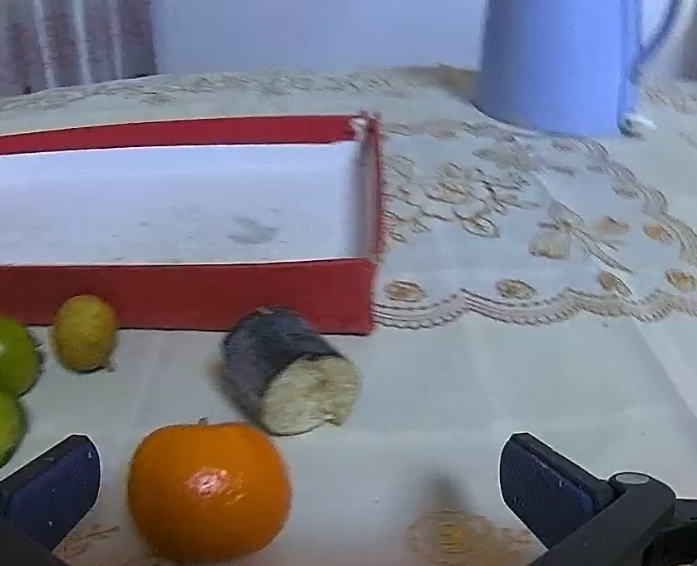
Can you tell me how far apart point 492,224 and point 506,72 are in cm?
23.4

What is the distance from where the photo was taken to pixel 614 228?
0.347m

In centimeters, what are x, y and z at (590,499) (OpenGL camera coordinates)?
(4.1, -3.6, -9.4)

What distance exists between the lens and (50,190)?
1.273 ft

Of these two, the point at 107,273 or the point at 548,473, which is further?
the point at 107,273

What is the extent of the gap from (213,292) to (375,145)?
156 mm

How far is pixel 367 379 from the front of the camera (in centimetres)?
23.4

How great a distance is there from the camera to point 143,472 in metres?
0.148

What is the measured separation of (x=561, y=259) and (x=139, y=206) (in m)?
0.246

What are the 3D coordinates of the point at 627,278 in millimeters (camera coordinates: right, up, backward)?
(145, 3, -301)

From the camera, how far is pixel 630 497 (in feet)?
0.273

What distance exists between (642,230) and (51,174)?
15.66 inches

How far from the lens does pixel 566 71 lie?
0.488 metres

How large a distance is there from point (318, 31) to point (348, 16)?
0.072 meters

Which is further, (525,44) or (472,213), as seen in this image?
(525,44)

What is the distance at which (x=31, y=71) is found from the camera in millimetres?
1118

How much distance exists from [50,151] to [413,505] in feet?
1.189

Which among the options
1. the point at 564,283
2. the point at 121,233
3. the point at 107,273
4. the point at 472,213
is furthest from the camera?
the point at 472,213

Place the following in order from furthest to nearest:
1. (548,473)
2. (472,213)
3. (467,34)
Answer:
(467,34) → (472,213) → (548,473)

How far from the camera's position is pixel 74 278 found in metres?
0.240

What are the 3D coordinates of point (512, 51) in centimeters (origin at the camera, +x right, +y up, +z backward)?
(14.6, 20.2, -50.6)

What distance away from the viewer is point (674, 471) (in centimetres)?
18.6

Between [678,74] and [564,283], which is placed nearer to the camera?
[564,283]
